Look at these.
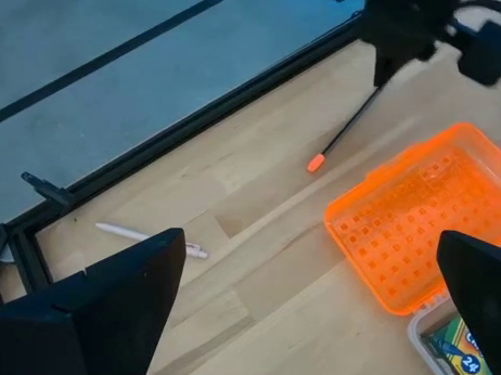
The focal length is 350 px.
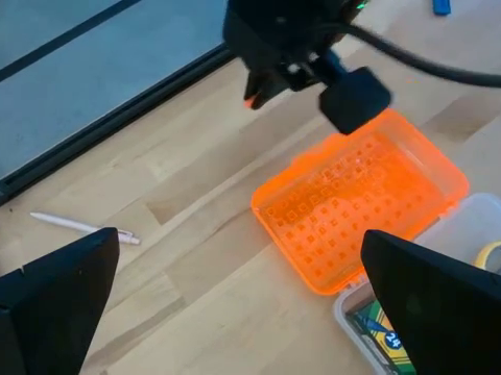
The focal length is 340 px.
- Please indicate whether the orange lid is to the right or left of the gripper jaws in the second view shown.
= right
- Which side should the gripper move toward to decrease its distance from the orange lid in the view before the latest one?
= right
